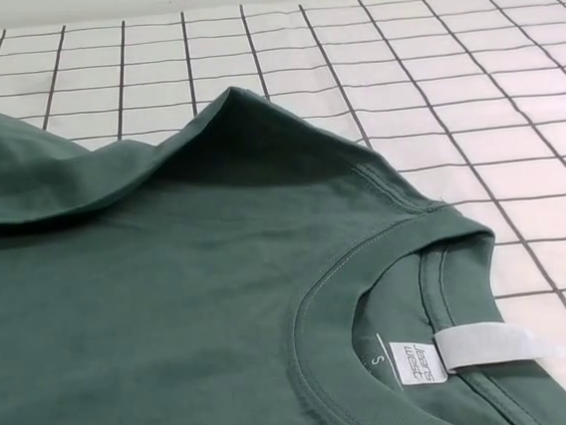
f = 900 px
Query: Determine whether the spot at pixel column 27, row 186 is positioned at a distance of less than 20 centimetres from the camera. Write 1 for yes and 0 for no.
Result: 0
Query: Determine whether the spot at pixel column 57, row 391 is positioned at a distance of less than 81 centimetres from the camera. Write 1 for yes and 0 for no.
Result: 1
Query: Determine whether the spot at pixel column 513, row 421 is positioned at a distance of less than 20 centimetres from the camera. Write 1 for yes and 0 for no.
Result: 0
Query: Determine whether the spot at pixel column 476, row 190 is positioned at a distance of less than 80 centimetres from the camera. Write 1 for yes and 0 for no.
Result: 1
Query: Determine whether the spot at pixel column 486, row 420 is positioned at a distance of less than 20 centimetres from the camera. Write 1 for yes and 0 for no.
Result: 0
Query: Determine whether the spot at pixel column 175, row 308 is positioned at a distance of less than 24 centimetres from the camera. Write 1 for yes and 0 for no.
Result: 0
